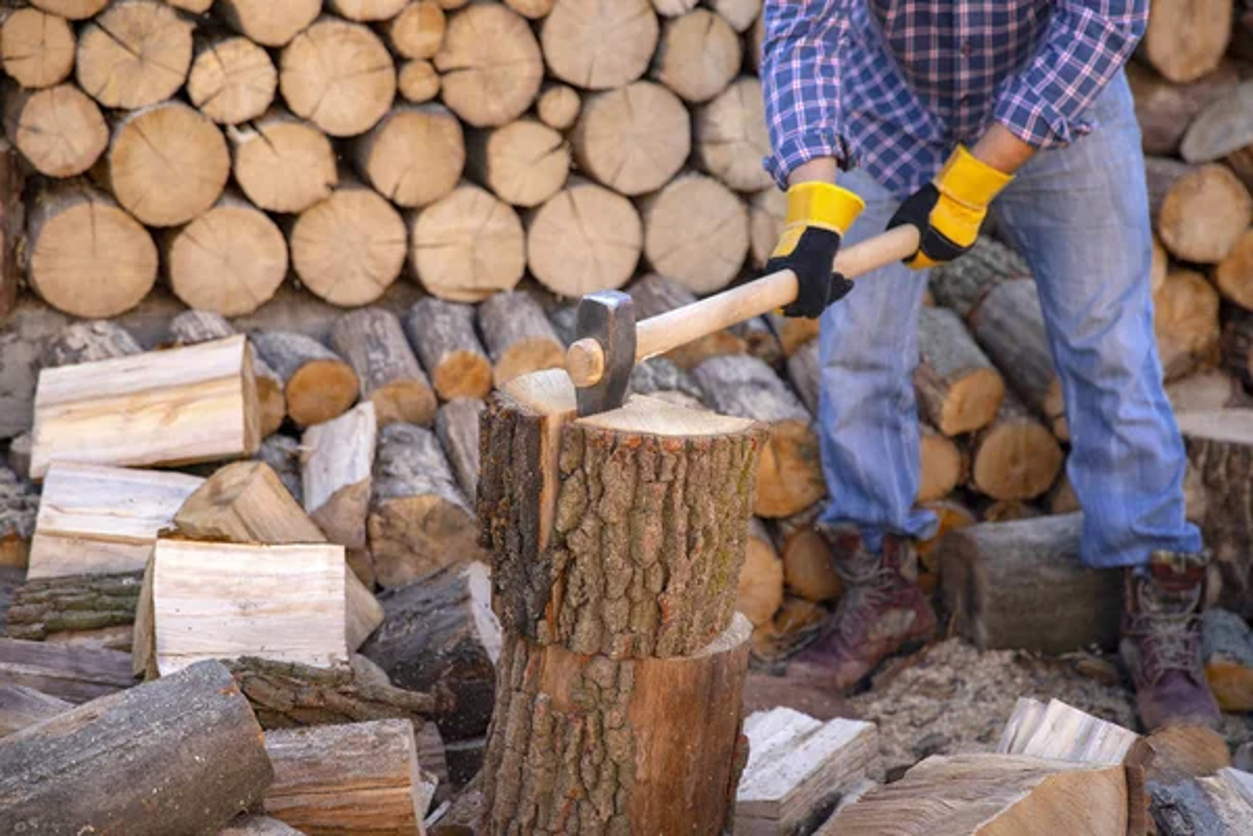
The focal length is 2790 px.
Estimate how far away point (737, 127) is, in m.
8.141
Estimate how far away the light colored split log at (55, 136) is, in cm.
695.7
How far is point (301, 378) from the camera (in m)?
7.227
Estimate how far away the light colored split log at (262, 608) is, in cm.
537.5
